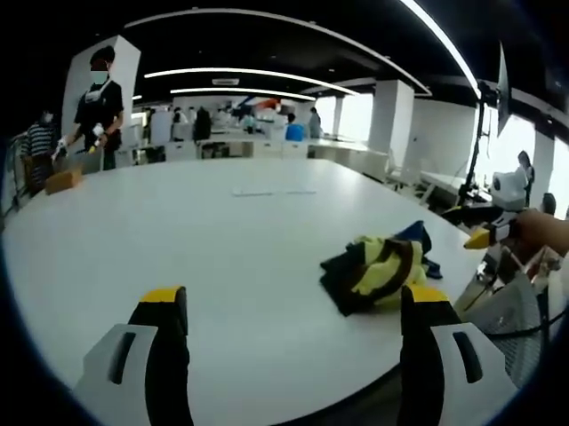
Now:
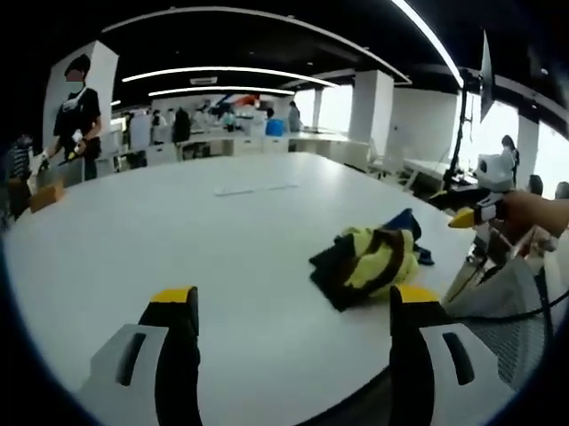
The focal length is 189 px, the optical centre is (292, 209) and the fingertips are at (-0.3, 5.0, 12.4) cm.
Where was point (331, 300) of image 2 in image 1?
[337, 304]
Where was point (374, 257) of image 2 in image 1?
[383, 266]
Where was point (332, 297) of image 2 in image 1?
[339, 302]
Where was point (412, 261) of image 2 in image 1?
[420, 273]
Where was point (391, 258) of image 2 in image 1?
[399, 268]
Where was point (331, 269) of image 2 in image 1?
[340, 274]
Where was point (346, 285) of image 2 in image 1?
[353, 291]
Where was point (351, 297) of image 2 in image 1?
[357, 303]
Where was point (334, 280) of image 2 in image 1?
[342, 286]
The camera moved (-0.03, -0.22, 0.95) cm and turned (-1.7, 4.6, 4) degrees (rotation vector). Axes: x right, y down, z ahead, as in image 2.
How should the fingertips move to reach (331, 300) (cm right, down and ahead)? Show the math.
In image 1: (337, 304)
Lens distortion: too large to triangulate
Estimated depth ≈ 25.0 cm
Right of the camera ≈ 5.7 cm
Down from the camera ≈ 13.2 cm
From the fingertips = (right, down, depth) − fingertips = (5.7, 13.2, 25.0) − (-0.3, 5.0, 12.4) = (6.0, 8.2, 12.6) cm
Between the fingers? no
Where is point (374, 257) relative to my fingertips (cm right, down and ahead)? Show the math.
In image 1: (383, 266)
Lens distortion: too large to triangulate
Estimated depth ≈ 24.5 cm
Right of the camera ≈ 11.7 cm
Down from the camera ≈ 6.8 cm
From the fingertips = (right, down, depth) − fingertips = (11.7, 6.8, 24.5) − (-0.3, 5.0, 12.4) = (12.0, 1.8, 12.1) cm
Between the fingers? no
